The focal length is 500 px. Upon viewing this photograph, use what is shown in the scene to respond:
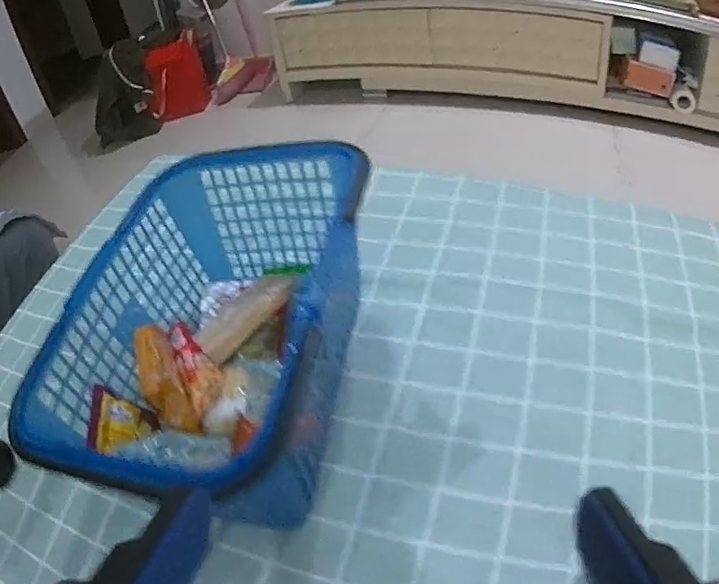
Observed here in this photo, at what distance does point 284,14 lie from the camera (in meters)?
1.381

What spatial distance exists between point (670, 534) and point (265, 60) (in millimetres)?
2090

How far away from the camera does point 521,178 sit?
1.211m

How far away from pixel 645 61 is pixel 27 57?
10.054 ft

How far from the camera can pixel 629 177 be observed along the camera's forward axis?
1.157 metres

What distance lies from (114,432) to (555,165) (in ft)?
4.042

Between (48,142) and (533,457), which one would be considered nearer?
(533,457)

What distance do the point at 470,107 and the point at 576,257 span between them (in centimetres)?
120.0

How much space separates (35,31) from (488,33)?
3054mm

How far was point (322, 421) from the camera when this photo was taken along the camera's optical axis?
1.143ft

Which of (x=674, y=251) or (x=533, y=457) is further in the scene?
(x=674, y=251)

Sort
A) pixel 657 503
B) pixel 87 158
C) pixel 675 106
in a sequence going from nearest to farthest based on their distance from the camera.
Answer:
pixel 657 503 → pixel 675 106 → pixel 87 158

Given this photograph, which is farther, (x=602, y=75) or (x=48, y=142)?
(x=48, y=142)

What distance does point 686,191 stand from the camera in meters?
1.092

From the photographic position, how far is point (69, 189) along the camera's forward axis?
1.718 metres

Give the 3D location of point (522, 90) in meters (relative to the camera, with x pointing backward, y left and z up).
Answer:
(-1.405, -0.493, 0.642)

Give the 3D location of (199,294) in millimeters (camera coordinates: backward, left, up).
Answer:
(-455, 152, 0)

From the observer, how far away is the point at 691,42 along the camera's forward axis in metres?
1.125

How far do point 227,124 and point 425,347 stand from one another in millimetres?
1561

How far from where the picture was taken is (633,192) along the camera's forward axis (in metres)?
1.111

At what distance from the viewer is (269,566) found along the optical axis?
29.6 cm

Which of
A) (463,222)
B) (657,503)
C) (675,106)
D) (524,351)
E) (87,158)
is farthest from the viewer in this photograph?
(87,158)

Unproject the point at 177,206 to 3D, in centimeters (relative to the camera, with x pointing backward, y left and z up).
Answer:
(-41.3, 16.0, 7.8)
